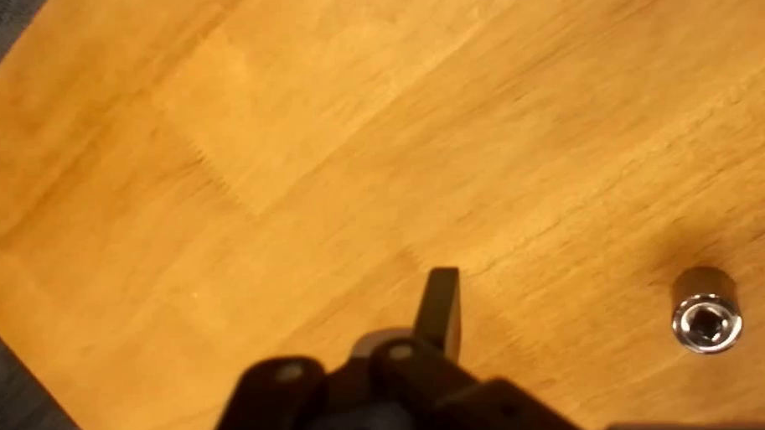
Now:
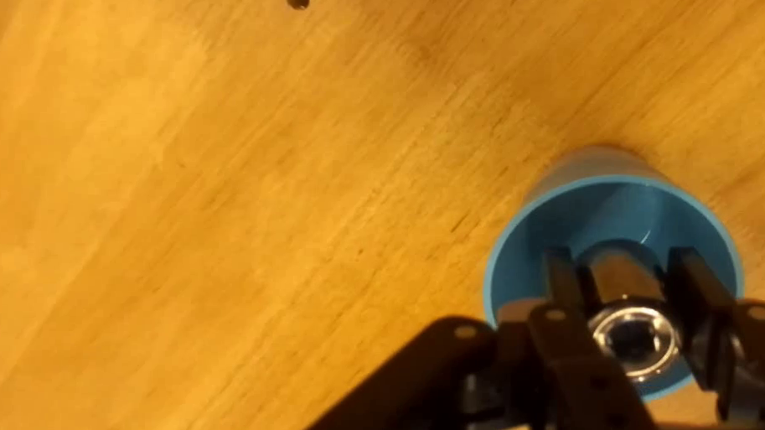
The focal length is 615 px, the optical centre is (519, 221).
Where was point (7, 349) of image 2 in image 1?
[329, 134]
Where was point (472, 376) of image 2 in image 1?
on the gripper
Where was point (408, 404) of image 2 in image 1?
on the gripper
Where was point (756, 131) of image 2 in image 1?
out of view
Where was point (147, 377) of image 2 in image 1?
[467, 199]
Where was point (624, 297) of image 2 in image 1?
moved
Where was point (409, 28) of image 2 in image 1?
out of view
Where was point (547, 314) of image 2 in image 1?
on the gripper
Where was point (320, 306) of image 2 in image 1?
[700, 156]
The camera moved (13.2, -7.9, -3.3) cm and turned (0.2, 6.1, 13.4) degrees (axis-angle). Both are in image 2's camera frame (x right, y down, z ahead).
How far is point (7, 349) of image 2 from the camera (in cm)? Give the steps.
Same point in image 1: (329, 134)
Lens distortion: small
Corrected for the turn = (329, 134) rotated by (-0.2, -6.1, -13.4) degrees = (240, 189)
Disparity in x = 240 - 7 = 233 px
Pixels from centre = 240 - 519 = -279 px
Depth = (focal length * move right - pixels from centre * move ahead) / disparity = (615 * 13.2 - (-279) * (-3.3)) / 233 = (8118 - 920.7) / 233 = 7197.3 / 233 = 30.9 cm
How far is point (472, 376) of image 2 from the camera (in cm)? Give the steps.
Same point in image 1: it moves with the camera, so can't triangulate
Depth ≈ 11.2 cm
